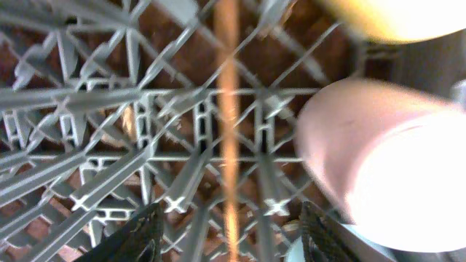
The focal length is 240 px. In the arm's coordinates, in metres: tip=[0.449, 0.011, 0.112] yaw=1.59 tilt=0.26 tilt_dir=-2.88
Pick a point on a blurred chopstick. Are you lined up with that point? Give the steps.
Blurred chopstick: pixel (229, 132)
Going straight down, the gripper lands at: (240, 147)
Gap right in the image ≈ -0.009 m
Gap up in the image ≈ 0.013 m
Image right, in the arm's axes = (cos(yaw), sin(yaw)) = (cos(1.59), sin(1.59)) = (-0.019, 1.000)
Image up, in the arm's axes = (-sin(yaw), cos(yaw)) = (-1.000, -0.019)
Move = gap right × image right + gap up × image up = -0.009 × (-0.019, 1.000) + 0.013 × (-1.000, -0.019) = (-0.013, -0.009) m
Goal = tip + move = (0.449, 0.011) + (-0.013, -0.009) = (0.436, 0.002) m
Length of the move = √((-0.013)² + (-0.009)²) = 0.016 m
Lined up (within 0.02 m)? 0.016 < 0.02, so yes
